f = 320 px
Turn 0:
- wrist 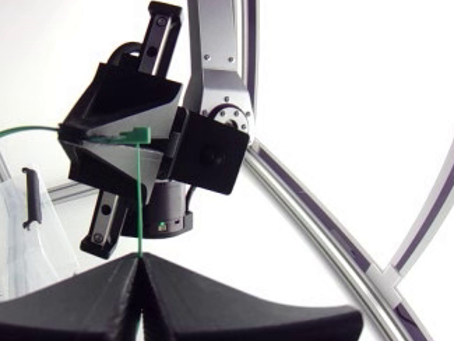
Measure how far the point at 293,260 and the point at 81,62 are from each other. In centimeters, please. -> ~73.0cm
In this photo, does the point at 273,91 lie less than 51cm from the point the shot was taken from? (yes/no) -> No.
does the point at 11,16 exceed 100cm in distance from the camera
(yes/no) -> No.
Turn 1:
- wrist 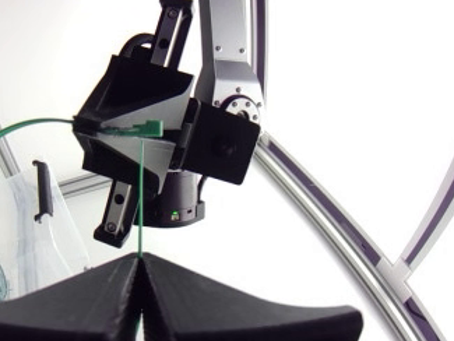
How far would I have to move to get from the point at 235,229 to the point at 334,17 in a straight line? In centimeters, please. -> Around 58.1cm, point to point.
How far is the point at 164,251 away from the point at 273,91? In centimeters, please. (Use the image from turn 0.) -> Estimated: 53.9cm.
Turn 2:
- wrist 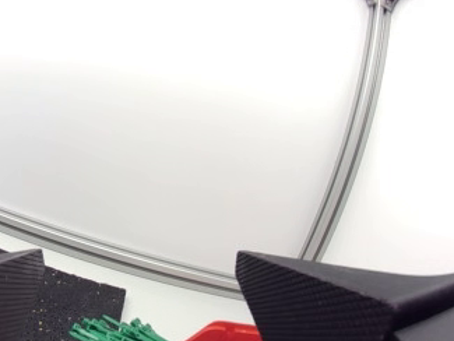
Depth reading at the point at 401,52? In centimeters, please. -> 56.3cm or so.
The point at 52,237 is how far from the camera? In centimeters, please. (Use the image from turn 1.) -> It's about 31.2cm away.
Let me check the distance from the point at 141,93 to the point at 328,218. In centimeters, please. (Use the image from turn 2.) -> It comes to 46.1cm.
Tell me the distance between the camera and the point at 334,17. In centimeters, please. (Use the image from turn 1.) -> Close to 65.1cm.
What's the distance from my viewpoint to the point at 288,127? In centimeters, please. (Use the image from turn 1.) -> I'd say 93.0cm.
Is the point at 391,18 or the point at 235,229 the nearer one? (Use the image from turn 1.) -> That would be the point at 391,18.
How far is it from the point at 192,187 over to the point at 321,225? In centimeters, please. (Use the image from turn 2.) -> Looks like 29.2cm.
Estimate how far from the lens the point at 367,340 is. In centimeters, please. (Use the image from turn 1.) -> Close to 58.8cm.
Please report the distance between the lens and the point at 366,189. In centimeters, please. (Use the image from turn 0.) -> Maybe 68.7cm.
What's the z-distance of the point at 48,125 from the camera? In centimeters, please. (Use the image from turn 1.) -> Around 74.8cm.
